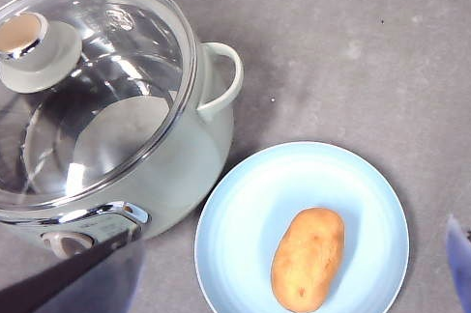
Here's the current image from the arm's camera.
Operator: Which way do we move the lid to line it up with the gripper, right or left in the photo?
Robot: right
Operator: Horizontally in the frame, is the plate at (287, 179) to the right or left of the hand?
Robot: left
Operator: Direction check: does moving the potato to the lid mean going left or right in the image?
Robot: left
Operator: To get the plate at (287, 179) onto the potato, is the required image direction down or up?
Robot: down
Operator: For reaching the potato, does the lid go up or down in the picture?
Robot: down
